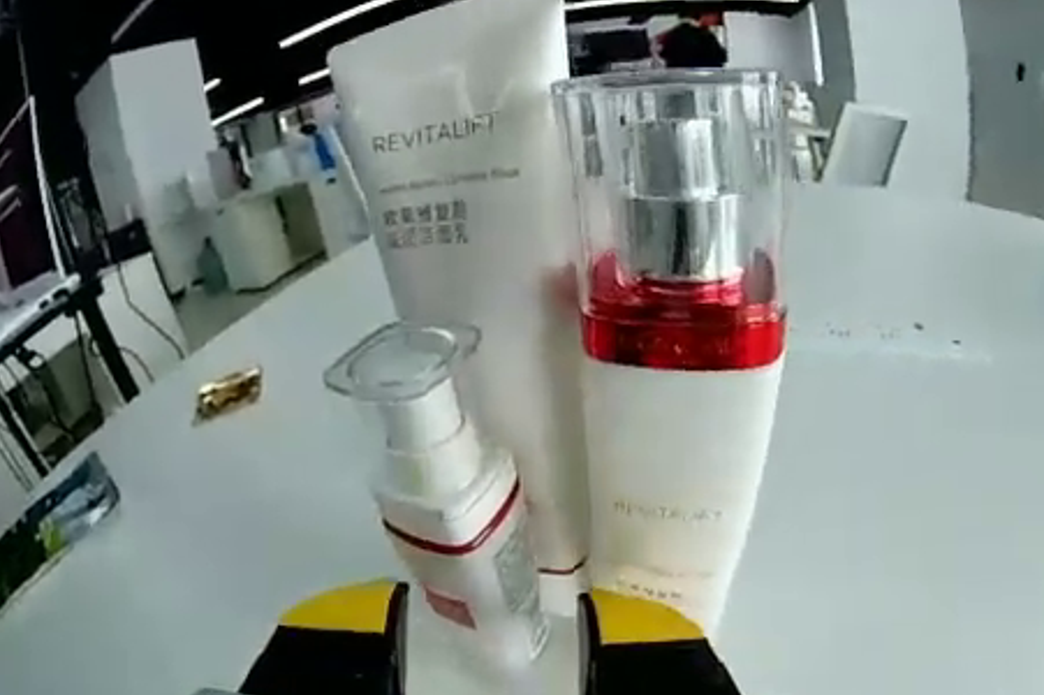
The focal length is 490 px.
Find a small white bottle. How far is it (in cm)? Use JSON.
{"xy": [445, 485], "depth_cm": 9.8}
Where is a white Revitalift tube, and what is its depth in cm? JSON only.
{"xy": [445, 91], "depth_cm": 8.5}
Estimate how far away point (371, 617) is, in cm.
8.3
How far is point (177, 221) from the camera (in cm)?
340.1
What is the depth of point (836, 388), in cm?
23.4
